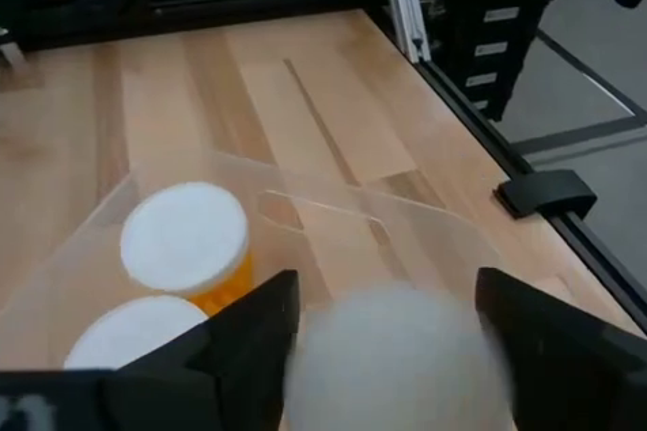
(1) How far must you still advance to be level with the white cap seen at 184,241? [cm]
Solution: 4.1
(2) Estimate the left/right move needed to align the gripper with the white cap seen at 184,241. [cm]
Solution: left by 6.8
